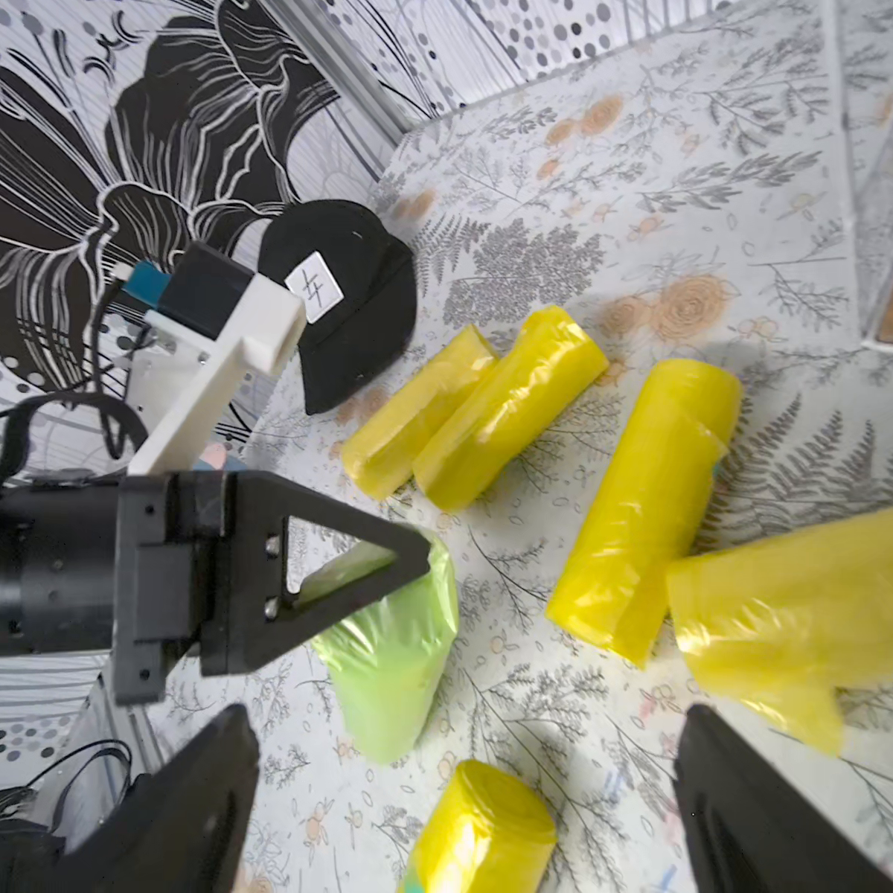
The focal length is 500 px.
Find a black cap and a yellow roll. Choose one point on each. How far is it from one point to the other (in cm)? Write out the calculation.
Black cap: pixel (356, 339), depth ~ 49.5 cm
Yellow roll: pixel (644, 519), depth ~ 22.2 cm
Difference across the image ~ 22.7 cm
Depth difference = 49.5 - 22.2 = 27.3 cm
Total distance = sqrt(difference across the image**2 + depth difference**2) = sqrt(22.7**2 + 27.3**2) = 35.5 cm
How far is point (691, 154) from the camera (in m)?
0.342
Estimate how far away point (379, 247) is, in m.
0.500
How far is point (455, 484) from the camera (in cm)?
31.8
